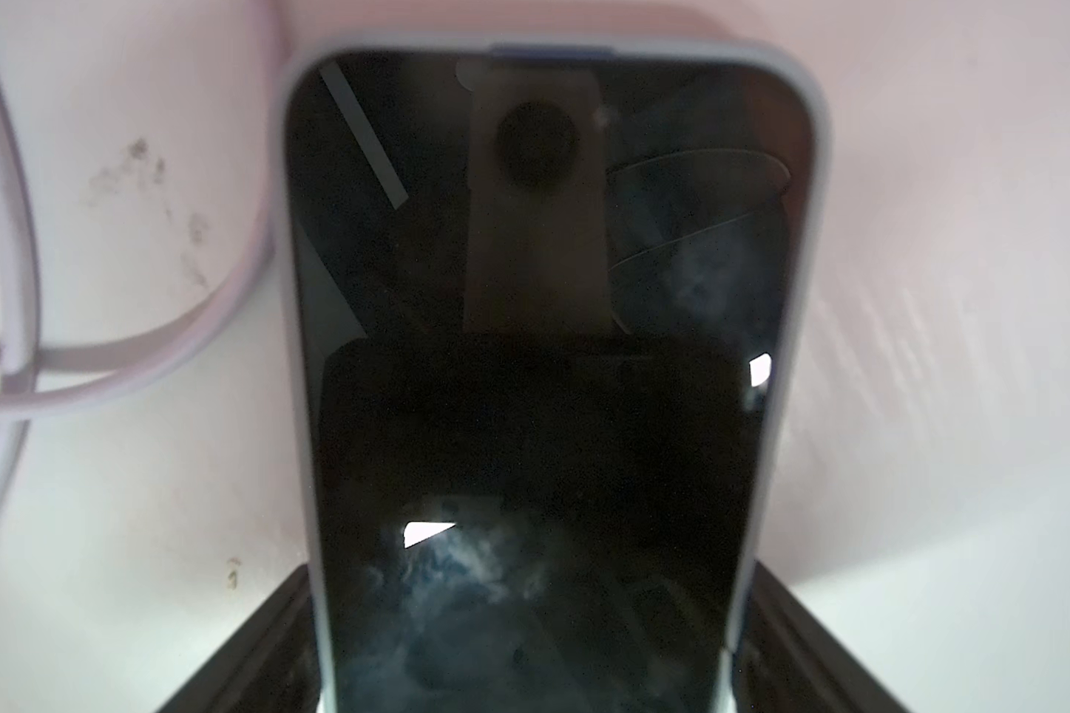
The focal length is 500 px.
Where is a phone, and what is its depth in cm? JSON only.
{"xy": [481, 628], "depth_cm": 8.3}
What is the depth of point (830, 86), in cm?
7.1
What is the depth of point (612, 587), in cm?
8.0
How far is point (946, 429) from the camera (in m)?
0.085
